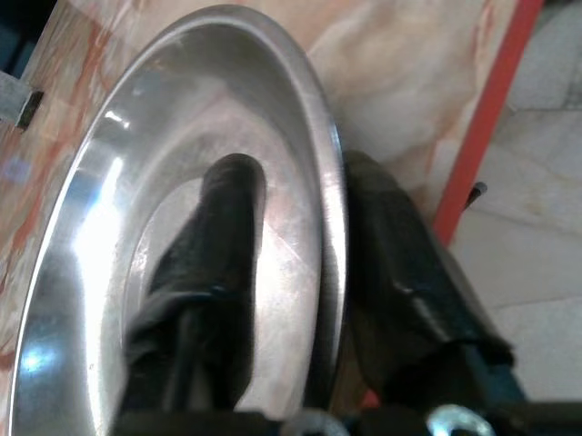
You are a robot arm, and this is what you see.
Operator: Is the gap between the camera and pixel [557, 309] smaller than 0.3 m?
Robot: No.
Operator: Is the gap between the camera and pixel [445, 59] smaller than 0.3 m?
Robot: Yes.
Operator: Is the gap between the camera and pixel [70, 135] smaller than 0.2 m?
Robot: No.
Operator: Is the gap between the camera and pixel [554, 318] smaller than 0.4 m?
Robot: No.
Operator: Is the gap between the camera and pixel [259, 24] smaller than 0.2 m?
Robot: Yes.
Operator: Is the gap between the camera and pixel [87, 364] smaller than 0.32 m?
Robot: Yes.
